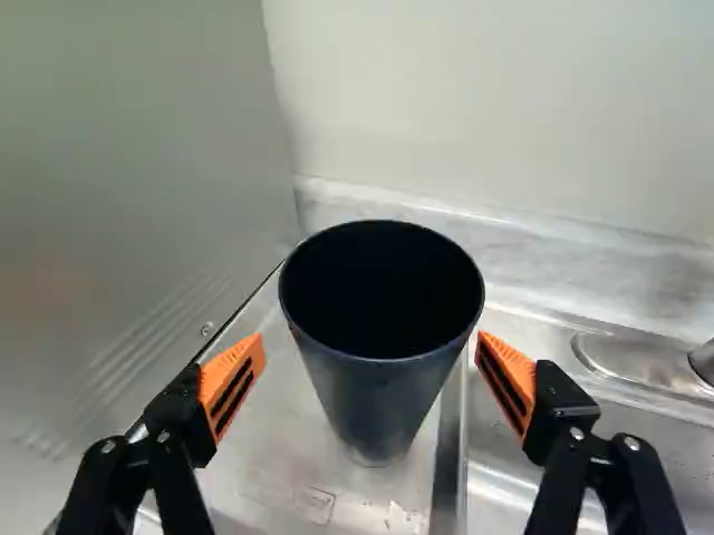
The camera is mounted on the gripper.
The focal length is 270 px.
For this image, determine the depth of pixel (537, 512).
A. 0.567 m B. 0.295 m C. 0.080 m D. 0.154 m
C. 0.080 m

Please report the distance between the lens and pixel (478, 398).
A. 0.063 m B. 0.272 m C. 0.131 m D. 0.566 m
B. 0.272 m

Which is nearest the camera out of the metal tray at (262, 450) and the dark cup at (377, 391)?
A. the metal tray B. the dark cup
B. the dark cup

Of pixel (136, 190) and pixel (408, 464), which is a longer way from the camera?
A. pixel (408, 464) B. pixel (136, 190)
A. pixel (408, 464)

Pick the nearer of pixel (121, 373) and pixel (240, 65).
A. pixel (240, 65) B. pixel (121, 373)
B. pixel (121, 373)

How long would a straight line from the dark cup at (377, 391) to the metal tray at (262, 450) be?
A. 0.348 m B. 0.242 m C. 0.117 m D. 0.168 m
D. 0.168 m

